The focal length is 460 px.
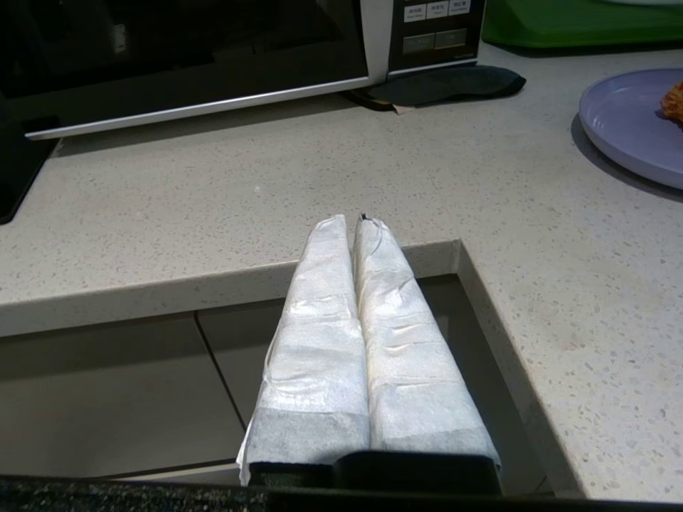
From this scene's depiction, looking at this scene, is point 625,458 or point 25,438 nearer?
point 625,458

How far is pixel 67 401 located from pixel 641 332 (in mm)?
443

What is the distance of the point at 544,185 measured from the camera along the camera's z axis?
15.21 inches

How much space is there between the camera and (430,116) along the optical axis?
47.8cm

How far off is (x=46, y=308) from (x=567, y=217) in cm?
39.9

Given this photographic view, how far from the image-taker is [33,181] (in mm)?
443

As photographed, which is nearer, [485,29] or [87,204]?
[87,204]

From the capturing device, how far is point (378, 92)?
489mm

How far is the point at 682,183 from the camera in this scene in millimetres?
358

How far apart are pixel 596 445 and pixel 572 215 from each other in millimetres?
177

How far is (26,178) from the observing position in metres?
0.441

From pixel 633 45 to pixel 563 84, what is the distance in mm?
135

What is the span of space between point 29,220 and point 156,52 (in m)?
0.196

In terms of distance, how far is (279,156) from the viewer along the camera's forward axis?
1.456 feet

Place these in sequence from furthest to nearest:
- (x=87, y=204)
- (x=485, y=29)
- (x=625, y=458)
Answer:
(x=485, y=29) > (x=87, y=204) > (x=625, y=458)

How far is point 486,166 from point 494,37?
0.943 feet

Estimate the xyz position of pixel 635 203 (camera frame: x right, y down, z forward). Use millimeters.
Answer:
(223, -40, 369)

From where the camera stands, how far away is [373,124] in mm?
474

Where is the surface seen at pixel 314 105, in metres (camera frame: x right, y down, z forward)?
(-0.032, -0.168, 0.513)

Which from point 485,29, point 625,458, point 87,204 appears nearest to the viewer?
point 625,458

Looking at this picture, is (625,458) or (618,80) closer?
(625,458)

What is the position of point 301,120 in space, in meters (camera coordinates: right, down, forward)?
(-0.044, -0.145, 0.491)

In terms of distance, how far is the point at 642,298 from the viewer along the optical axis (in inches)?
12.12
